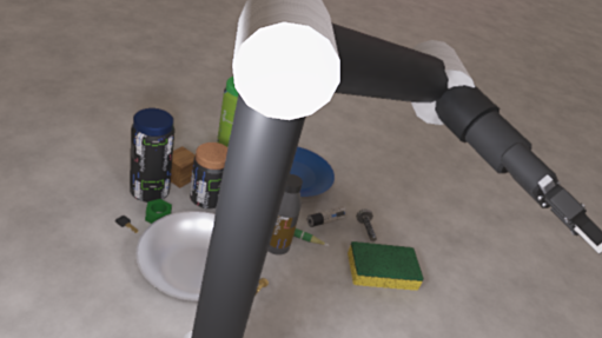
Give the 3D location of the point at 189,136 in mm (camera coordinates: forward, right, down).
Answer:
(1073, -219, -65)

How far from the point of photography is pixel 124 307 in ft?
2.411

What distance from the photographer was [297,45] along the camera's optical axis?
32.2 cm

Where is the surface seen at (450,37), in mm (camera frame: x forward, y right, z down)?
(1800, 486, -430)

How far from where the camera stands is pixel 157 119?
0.835 meters

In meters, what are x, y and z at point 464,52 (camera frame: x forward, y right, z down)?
(1.717, 0.506, -0.362)

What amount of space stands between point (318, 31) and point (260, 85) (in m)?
0.048

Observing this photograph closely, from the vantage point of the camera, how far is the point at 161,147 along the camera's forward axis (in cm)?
83.8

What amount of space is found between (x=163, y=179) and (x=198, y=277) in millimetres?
178

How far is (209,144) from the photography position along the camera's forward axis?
0.893 meters

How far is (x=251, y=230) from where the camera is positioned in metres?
0.425

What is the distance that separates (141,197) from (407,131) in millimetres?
633

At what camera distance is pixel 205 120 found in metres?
1.127

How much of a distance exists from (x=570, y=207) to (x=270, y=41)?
11.65 inches

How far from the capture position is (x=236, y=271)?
1.481 ft

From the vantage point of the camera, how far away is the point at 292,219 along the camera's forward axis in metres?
0.829
